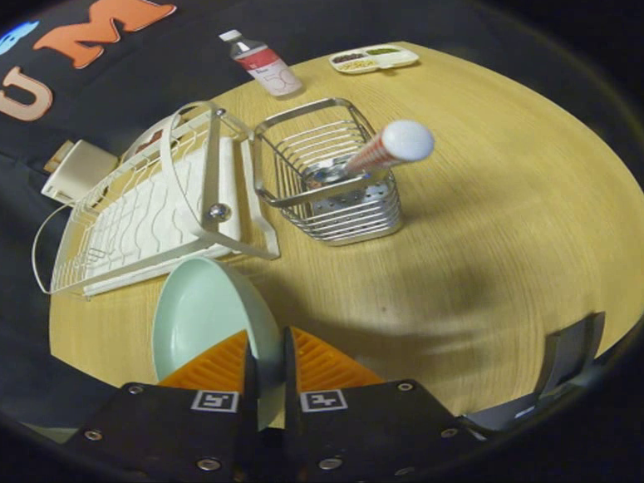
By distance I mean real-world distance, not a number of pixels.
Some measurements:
The direct distance between point (263,365) and point (210,80) works out to 673mm.
Looking through the camera, point (391,397) is about 76mm away.
The wooden table seen at (471,263) appears at a camera distance of 199mm.
The depth at the white divided tray seen at (373,58) is 329mm.
In this image, the depth of point (245,350) is roughly 114mm.
In this photo, of the small bottle seen at (263,62) and the beige box seen at (80,170), the one closer to the camera is the small bottle.
